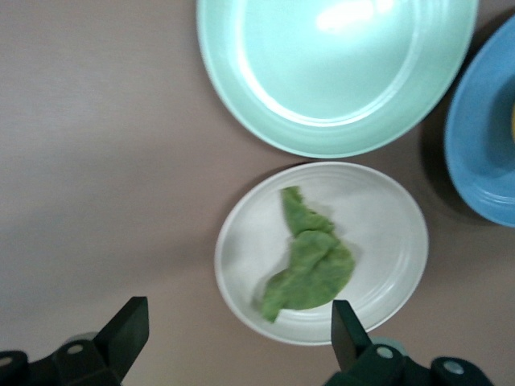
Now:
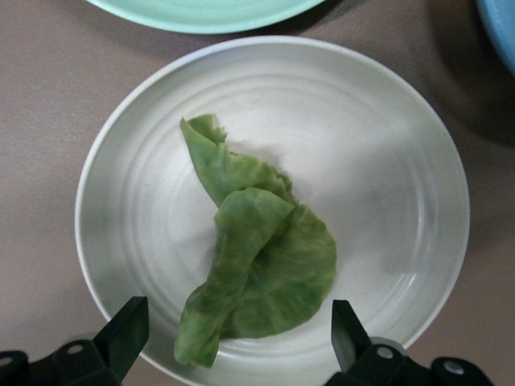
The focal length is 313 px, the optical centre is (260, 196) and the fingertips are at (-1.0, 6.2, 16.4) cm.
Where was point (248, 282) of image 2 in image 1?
[304, 279]
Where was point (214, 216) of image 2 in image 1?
[292, 242]
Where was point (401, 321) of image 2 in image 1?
[382, 308]
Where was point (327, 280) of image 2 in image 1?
[344, 280]
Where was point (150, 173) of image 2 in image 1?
[257, 212]
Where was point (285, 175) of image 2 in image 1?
[332, 222]
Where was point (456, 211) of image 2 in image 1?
[420, 253]
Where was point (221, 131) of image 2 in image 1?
[301, 195]
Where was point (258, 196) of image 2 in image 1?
[319, 235]
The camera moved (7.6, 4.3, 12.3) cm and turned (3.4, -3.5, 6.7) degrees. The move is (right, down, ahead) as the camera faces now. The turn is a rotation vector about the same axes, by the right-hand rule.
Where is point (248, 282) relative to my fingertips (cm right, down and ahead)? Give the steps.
Match in image 1: (304, 279)
Lens distortion: small
Without the rotation = (304, 279) rotated by (-3.4, 3.5, -6.7) degrees = (335, 293)
Parallax in x = 335 − 248 = 87 px
Pixels from centre = 335 − 260 = 75 px
Depth = (focal length × move right − pixels from centre × move ahead) ÷ parallax = (313 × 7.6 − 75 × 12.3) ÷ 87 = (2378.8 − 922.5) ÷ 87 = 1456.3 ÷ 87 = 16.7 cm
Right of the camera = (x − centre x) × depth ÷ focal length = (248 − 260) × 16.7 ÷ 313 = -0.6 cm
Down from the camera = (y − centre y) × depth ÷ focal length = (282 − 196) × 16.7 ÷ 313 = 4.6 cm
From the fingertips = (right, down, depth) − fingertips = (-0.6, 4.6, 16.7) − (-1.0, 6.2, 16.4) = (0.4, -1.6, 0.3) cm
Between the fingers? maybe
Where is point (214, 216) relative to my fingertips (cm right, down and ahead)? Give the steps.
Match in image 1: (292, 242)
Lens distortion: small
Without the rotation = (292, 242) rotated by (-3.4, 3.5, -6.7) degrees = (318, 256)
Parallax in x = 318 − 214 = 104 px
Pixels from centre = 318 − 260 = 58 px
Depth = (focal length × move right − pixels from centre × move ahead) ÷ parallax = (313 × 7.6 − 58 × 12.3) ÷ 104 = (2378.8 − 713.4) ÷ 104 = 1665.4 ÷ 104 = 16.0 cm
Right of the camera = (x − centre x) × depth ÷ focal length = (214 − 260) × 16.0 ÷ 313 = -2.4 cm
Down from the camera = (y − centre y) × depth ÷ focal length = (216 − 196) × 16.0 ÷ 313 = 1.0 cm
From the fingertips = (right, down, depth) − fingertips = (-2.4, 1.0, 16.0) − (-1.0, 6.2, 16.4) = (-1.4, -5.2, -0.4) cm
Between the fingers? no
